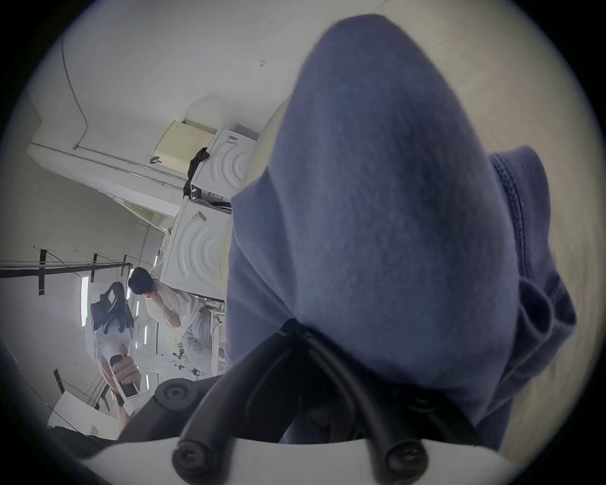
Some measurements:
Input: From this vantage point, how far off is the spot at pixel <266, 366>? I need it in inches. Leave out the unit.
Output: 2.4
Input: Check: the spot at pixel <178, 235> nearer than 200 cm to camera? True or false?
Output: True
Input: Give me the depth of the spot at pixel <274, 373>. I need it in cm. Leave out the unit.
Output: 6.2
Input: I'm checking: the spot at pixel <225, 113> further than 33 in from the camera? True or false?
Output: True
